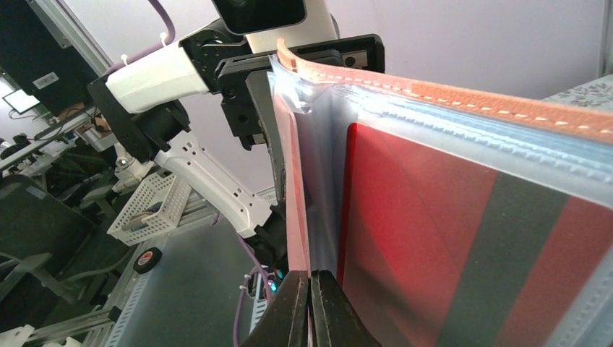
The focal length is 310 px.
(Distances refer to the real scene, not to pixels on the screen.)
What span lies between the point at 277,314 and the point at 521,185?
56mm

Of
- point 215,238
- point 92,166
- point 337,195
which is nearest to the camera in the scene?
point 337,195

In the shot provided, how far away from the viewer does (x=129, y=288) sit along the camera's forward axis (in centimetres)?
79.7

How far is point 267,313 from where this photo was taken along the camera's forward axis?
6.5 centimetres

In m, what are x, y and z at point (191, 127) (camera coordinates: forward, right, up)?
(0.764, -0.286, 0.120)

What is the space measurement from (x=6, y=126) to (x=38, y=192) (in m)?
1.663

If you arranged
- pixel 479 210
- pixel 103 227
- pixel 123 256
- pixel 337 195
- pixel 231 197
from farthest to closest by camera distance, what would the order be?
pixel 103 227, pixel 123 256, pixel 231 197, pixel 337 195, pixel 479 210

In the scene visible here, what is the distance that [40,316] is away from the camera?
1752 mm

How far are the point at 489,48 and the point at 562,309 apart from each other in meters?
0.759

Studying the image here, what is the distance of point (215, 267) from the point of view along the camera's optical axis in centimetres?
72.0

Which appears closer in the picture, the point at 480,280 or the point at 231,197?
the point at 480,280

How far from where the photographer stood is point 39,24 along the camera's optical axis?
0.697 metres

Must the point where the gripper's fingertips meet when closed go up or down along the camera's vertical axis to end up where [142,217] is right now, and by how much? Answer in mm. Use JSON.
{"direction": "down", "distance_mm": 87}

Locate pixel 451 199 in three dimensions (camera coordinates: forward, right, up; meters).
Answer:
(0.072, 0.034, -0.005)

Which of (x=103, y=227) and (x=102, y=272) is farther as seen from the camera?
(x=103, y=227)

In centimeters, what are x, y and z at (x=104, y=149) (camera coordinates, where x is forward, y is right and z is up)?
(84.6, -55.9, 7.4)

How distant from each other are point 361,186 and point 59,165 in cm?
389.9

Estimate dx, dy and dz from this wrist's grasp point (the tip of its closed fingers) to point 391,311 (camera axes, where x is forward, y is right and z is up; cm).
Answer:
(0.6, 2.5, -1.1)

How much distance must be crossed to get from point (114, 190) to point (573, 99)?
1567mm

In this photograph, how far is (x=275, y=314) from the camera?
0.065 meters

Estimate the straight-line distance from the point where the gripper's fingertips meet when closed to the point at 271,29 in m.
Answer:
0.134

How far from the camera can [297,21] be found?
0.162m

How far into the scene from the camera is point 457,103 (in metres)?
0.066

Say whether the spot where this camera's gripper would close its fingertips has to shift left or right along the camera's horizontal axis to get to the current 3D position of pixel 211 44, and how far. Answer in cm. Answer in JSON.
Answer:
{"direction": "left", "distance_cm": 8.3}

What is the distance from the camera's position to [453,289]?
81 millimetres

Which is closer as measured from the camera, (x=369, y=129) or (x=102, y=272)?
(x=369, y=129)

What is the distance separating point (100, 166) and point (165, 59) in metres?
3.500
